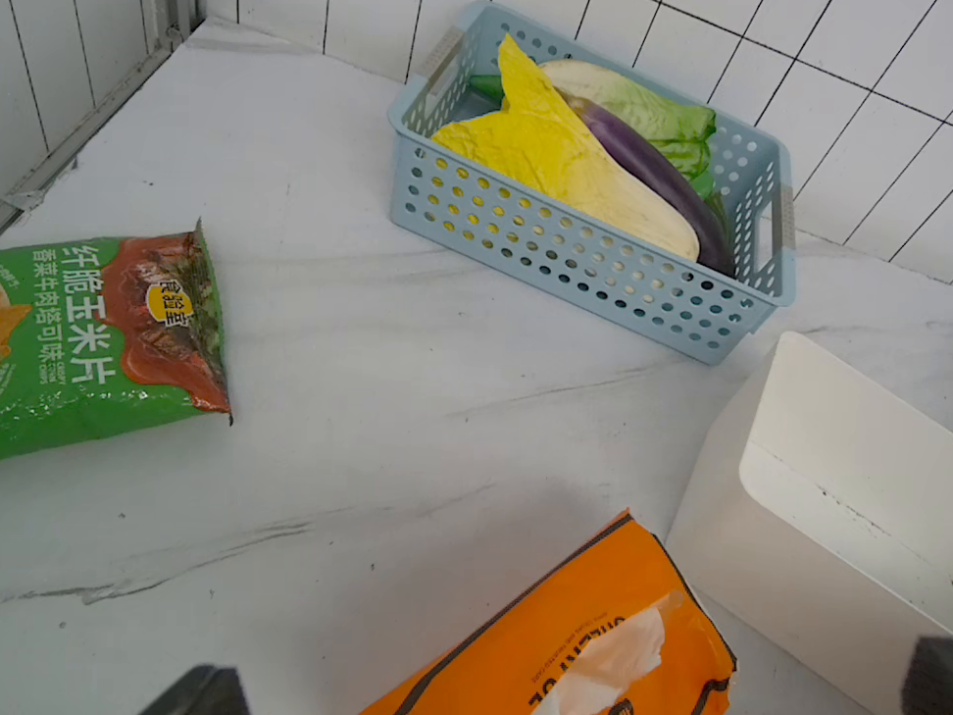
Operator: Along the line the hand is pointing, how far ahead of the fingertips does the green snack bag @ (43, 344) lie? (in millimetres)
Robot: 204 mm
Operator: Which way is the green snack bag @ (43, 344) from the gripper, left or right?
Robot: Left
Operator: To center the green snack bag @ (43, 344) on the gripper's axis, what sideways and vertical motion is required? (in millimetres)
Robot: Left 229 mm and down 62 mm
